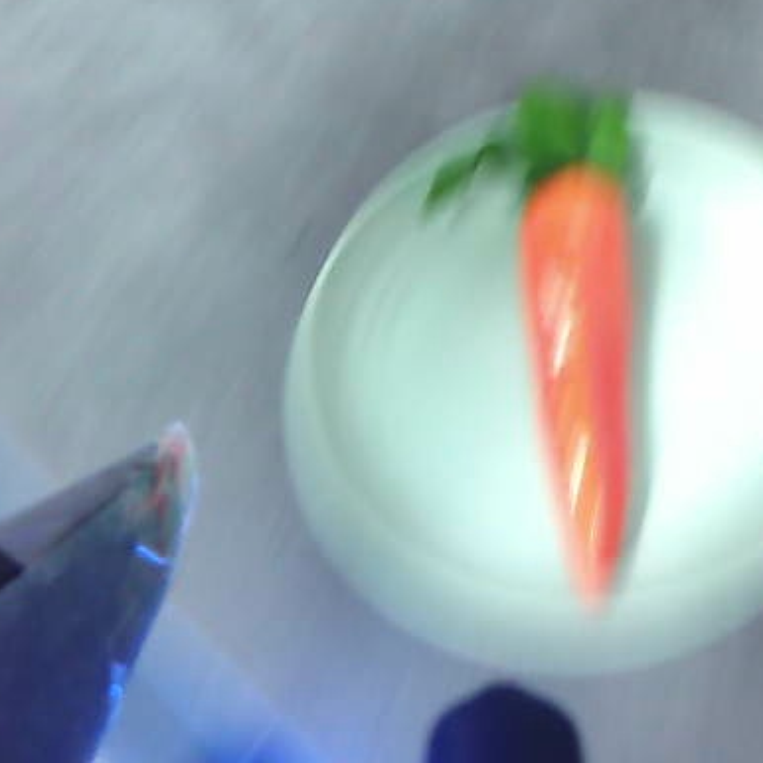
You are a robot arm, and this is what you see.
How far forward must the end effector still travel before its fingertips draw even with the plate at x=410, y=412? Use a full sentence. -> The fingertips would draw even with the plate at x=410, y=412 after a forward move of 17.5 cm.
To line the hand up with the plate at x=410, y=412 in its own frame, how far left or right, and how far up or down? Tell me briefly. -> You'd move 2.9 cm left and 9.0 cm down.
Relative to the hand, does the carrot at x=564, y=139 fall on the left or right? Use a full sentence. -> To bring the tool in line with the carrot at x=564, y=139, nudge it right.
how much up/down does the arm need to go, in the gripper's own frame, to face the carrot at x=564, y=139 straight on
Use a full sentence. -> According to the wrist camera, the carrot at x=564, y=139 sits relative to the claw's center line at 0.3 cm up.
